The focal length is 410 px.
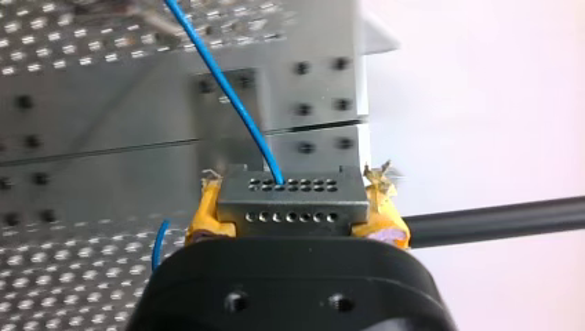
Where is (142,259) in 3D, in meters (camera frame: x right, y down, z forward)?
(-0.126, 0.069, 0.347)

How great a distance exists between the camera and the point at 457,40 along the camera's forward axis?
0.350 metres

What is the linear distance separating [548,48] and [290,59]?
0.224 m

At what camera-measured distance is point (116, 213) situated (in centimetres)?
34.0

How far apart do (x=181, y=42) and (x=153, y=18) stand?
0.090 ft

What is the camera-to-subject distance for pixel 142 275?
1.146 ft

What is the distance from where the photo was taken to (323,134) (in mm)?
344

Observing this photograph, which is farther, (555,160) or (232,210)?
(555,160)

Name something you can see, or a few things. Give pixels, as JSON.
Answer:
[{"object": "connector", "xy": [290, 200]}]

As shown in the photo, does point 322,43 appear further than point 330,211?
Yes

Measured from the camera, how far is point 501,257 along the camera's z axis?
1.323ft

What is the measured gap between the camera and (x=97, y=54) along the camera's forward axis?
335 millimetres

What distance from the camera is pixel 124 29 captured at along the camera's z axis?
1.085ft

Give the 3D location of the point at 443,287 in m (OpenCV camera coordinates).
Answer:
(0.145, 0.107, 0.404)

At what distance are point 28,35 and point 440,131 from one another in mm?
353

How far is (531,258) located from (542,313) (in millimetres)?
61

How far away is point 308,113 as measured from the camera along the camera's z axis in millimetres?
341
